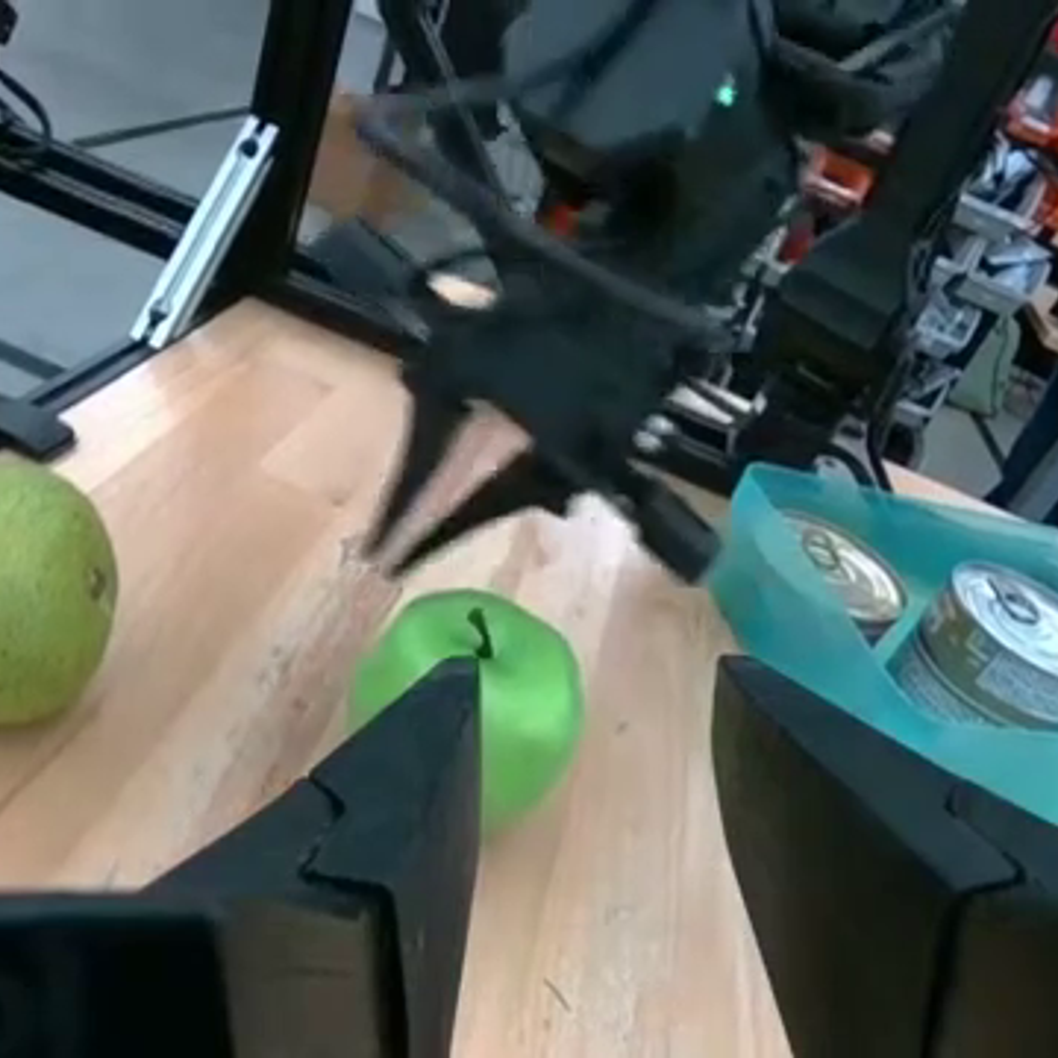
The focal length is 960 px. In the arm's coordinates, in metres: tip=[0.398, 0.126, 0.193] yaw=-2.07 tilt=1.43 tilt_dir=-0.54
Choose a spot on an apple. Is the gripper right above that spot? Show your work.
Apple: at (468, 621)
Where the gripper would land: below the image
Gap right in the image ≈ 0.012 m
Gap up in the image ≈ 0.170 m
Image right, in the arm's axes = (cos(yaw), sin(yaw)) = (cos(-2.07), sin(-2.07)) = (-0.479, -0.878)
Image up, in the arm's axes = (-sin(yaw), cos(yaw)) = (0.878, -0.479)
Move = gap right × image right + gap up × image up = 0.012 × (-0.479, -0.878) + 0.170 × (0.878, -0.479) = (0.144, -0.092) m
Target = tip + move = (0.398, 0.126) + (0.144, -0.092) = (0.542, 0.034) m
Length of the move = √(0.144² + (-0.092)²) = 0.171 m
Lined up (within 0.02 m)? 0.171 ≥ 0.02, so no
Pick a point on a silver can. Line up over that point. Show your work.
Silver can: at (1003, 662)
Where the gripper would land: below the image
Gap right in the image ≈ 0.264 m
Gap up in the image ≈ 0.261 m
Image right, in the arm's axes = (cos(yaw), sin(yaw)) = (cos(-2.07), sin(-2.07)) = (-0.479, -0.878)
Image up, in the arm's axes = (-sin(yaw), cos(yaw)) = (0.878, -0.479)
Move = gap right × image right + gap up × image up = 0.264 × (-0.479, -0.878) + 0.261 × (0.878, -0.479) = (0.103, -0.357) m
Target = tip + move = (0.398, 0.126) + (0.103, -0.357) = (0.501, -0.231) m
Length of the move = √(0.103² + (-0.357)²) = 0.372 m
Lined up already (within 0.02 m)? 0.372 ≥ 0.02, so no
